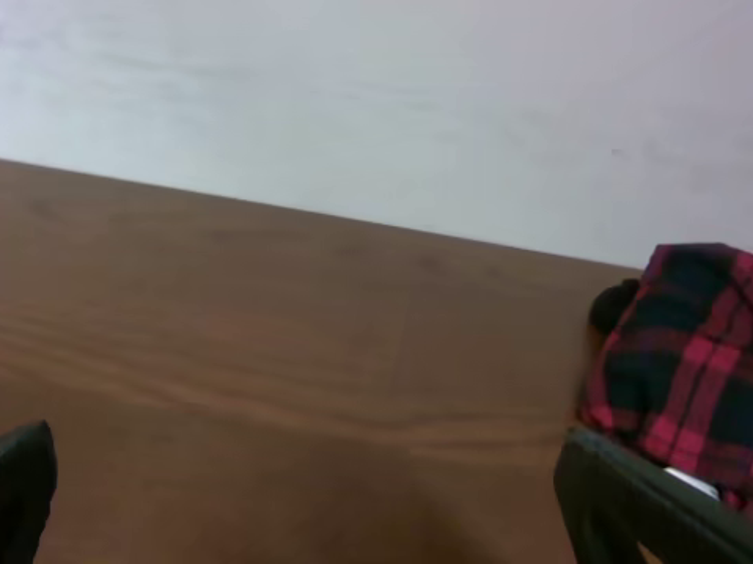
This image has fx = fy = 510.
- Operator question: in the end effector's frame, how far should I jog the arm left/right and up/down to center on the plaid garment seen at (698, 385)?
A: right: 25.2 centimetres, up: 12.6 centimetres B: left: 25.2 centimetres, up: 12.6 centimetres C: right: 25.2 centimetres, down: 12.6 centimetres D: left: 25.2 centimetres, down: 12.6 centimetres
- C
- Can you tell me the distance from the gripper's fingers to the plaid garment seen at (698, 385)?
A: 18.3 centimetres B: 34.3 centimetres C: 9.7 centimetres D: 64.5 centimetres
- B
